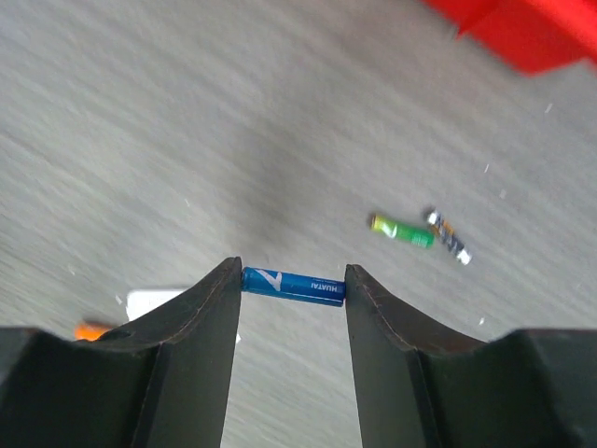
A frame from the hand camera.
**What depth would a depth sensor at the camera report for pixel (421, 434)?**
about 0.065 metres

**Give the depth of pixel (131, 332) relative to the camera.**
about 0.072 metres

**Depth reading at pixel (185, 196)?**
about 0.229 metres

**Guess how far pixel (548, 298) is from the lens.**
about 0.260 metres

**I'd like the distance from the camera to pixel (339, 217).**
about 0.239 metres

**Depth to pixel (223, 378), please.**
about 0.110 metres

